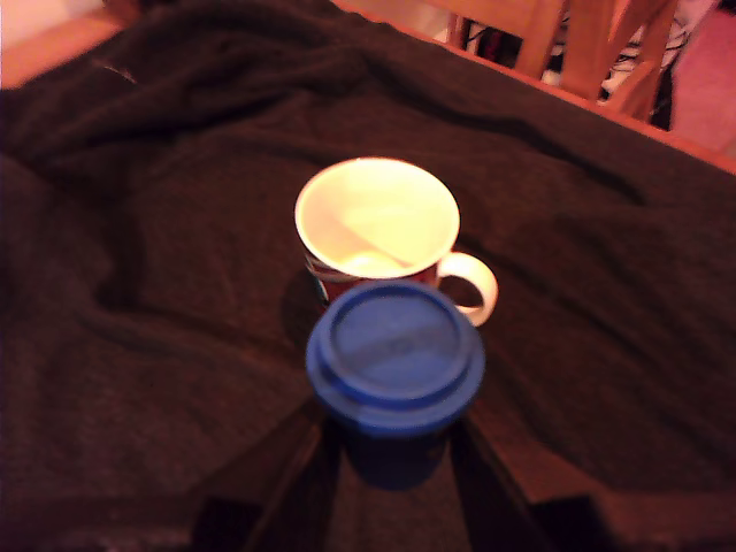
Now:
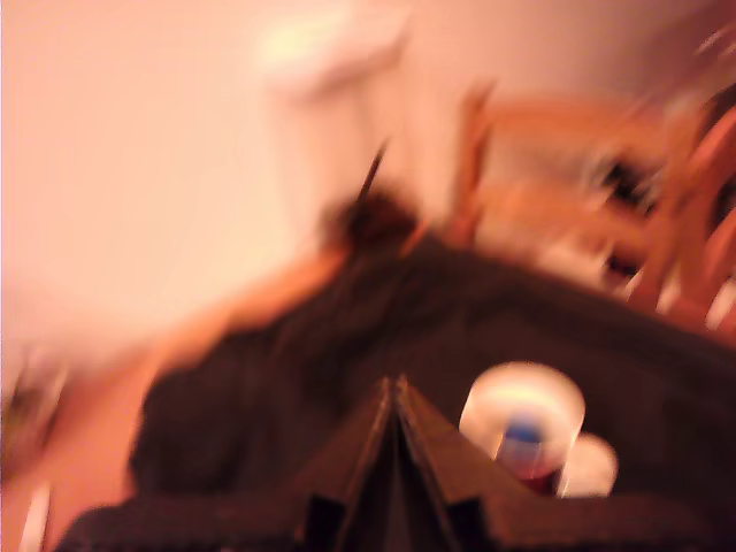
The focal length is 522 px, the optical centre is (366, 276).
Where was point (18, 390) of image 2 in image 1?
out of view
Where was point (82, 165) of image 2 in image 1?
out of view
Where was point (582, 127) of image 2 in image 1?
out of view
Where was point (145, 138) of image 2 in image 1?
out of view
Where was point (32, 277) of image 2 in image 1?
out of view
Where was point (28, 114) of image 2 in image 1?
out of view
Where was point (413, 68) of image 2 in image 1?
out of view
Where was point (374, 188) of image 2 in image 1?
out of view
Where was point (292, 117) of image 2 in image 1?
out of view
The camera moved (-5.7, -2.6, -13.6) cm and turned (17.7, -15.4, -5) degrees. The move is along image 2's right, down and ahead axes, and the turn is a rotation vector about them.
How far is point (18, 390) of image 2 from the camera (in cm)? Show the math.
Match in image 1: out of view, so can't triangulate
Depth: about 59.5 cm
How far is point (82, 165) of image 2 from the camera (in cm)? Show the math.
Match in image 1: out of view, so can't triangulate
Depth: about 59.4 cm
